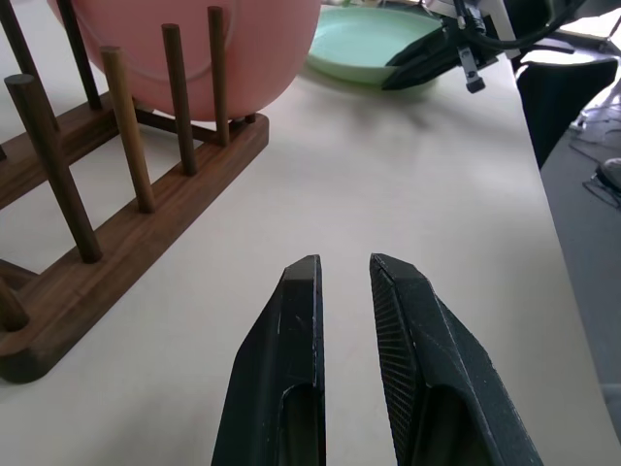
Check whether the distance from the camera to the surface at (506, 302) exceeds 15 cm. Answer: Yep.
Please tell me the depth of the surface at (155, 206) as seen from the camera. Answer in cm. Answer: Around 20.8 cm.
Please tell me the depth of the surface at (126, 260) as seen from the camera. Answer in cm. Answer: Around 18.1 cm.
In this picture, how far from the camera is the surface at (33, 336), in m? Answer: Around 0.145 m.
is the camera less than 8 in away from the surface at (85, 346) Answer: Yep.
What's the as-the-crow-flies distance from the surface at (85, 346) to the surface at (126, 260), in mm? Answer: Around 41 mm.
